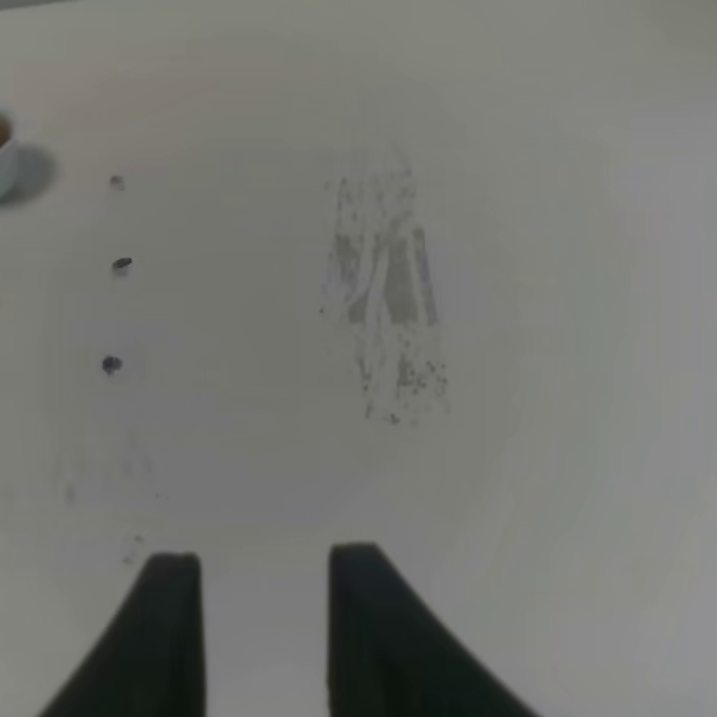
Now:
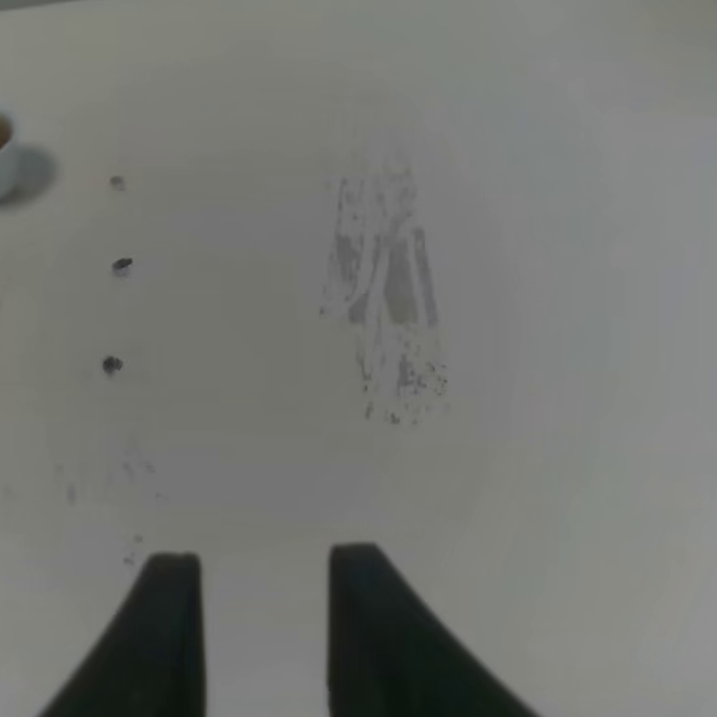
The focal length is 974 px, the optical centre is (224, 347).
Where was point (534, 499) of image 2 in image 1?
[534, 500]
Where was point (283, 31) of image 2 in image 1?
[283, 29]
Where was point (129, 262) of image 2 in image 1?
[128, 261]
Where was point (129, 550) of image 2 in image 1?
[128, 550]
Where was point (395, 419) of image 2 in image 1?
[394, 419]
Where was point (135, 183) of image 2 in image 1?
[134, 182]
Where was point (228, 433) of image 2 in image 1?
[227, 433]
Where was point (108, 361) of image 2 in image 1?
[107, 361]
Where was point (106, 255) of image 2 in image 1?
[106, 255]
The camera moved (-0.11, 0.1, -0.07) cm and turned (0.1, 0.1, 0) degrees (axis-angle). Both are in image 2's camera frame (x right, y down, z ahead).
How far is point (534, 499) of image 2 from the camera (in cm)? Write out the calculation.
Match in image 1: (534, 500)
Lens distortion: small
Corrected for the turn = (534, 500) rotated by (-0.1, -0.1, 0) degrees = (532, 502)
Parallax in y = 502 - 499 = 3 px, too small to triangulate
Depth ≈ 41.1 cm
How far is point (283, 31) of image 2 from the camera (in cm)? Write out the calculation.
Match in image 1: (283, 29)
Lens distortion: small
Corrected for the turn = (283, 29) rotated by (-0.1, -0.1, 0) degrees = (281, 31)
Parallax in x = 281 - 283 = -2 px, too small to triangulate
Depth ≈ 65.2 cm
